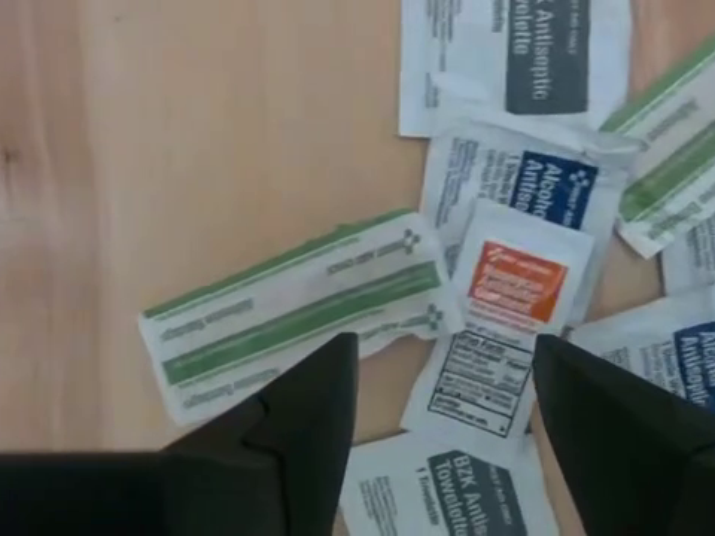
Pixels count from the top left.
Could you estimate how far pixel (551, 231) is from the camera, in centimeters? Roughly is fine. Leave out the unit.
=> 12
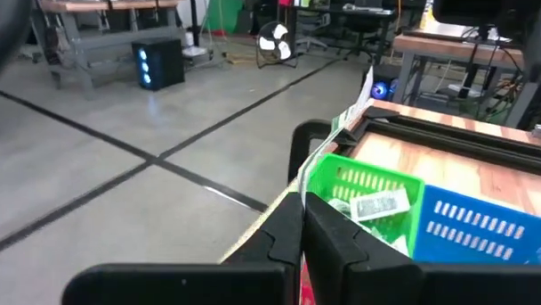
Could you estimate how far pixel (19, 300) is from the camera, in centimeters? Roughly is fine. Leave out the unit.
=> 109
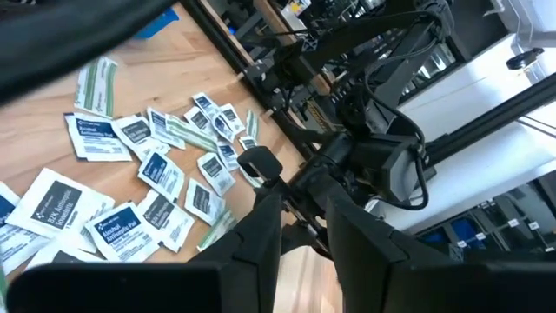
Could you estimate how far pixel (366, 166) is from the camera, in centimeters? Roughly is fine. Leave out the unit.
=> 32
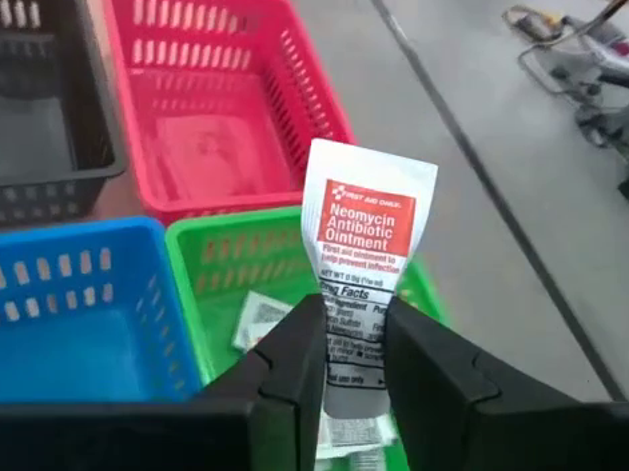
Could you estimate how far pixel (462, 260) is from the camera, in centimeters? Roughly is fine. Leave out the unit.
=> 151
